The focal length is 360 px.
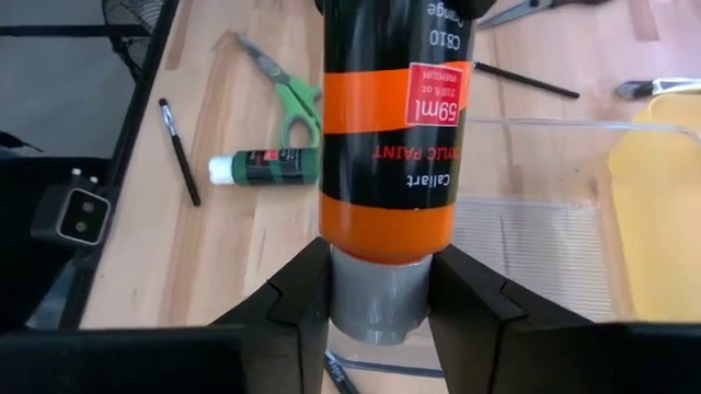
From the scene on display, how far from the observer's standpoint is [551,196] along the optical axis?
0.32m

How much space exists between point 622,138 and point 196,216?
0.40 m

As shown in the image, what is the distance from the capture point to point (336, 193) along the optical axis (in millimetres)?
79

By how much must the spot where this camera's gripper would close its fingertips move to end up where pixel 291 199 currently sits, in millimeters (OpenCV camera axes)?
(-64, -14, 226)

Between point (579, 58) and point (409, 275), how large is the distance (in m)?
0.40

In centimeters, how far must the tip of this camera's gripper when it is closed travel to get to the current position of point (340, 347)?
20.7

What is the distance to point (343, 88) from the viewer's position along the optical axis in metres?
0.07

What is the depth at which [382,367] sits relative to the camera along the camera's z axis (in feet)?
0.92

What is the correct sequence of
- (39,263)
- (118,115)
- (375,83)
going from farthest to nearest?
(118,115), (39,263), (375,83)

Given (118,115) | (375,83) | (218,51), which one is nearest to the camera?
(375,83)

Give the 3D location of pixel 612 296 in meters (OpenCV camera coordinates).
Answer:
(0.212, 0.081, 0.284)

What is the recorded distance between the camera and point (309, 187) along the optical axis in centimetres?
33.8

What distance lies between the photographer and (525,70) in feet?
1.20

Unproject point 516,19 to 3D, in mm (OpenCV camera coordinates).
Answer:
(184, -193, 389)

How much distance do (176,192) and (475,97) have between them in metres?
0.31

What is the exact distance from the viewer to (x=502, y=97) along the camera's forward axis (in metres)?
0.36

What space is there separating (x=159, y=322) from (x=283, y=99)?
0.24m

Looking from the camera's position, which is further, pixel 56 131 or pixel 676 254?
pixel 56 131

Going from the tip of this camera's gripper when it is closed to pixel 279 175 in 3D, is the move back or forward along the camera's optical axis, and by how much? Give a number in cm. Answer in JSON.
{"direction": "forward", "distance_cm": 20.8}

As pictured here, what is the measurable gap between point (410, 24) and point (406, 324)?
2.59 inches

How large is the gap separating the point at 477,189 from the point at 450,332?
0.868 ft

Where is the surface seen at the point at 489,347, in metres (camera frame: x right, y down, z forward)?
(0.025, 0.027, 0.064)

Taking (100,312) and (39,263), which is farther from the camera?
(39,263)

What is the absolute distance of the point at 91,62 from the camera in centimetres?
156.3

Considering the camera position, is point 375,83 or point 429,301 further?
point 429,301

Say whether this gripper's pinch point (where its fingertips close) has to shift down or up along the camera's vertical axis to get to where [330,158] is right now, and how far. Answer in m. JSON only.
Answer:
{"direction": "up", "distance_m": 0.027}

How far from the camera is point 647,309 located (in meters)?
0.27
